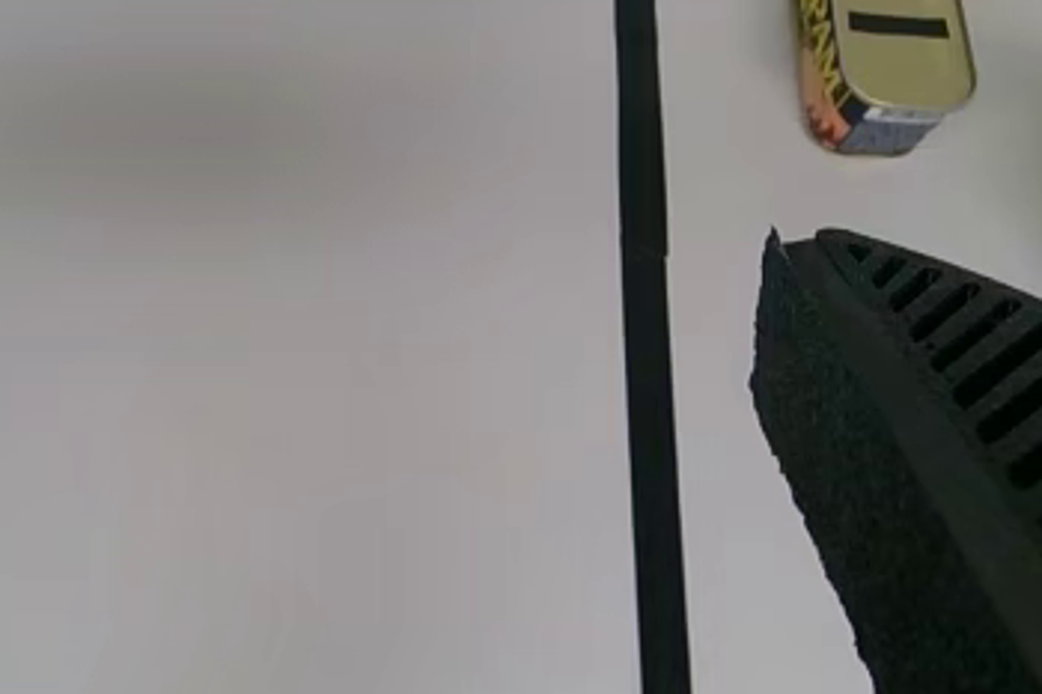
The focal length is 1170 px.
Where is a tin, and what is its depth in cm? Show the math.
Pixel: (888, 67)
Endpoints: (798, 35), (961, 20)
Apparent size = sqrt((961 - 798)**2 + (35 - 20)**2) = 164 px
Real size ~ 6.5 cm
Distance from the camera = focal length * real size / apparent size = 1170 * 6.5 / 164 = 46.4 cm
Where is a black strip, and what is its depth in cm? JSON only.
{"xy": [635, 1], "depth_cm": 52.7}
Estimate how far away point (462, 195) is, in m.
0.48
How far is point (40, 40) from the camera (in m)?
0.50
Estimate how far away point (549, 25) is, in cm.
51.8
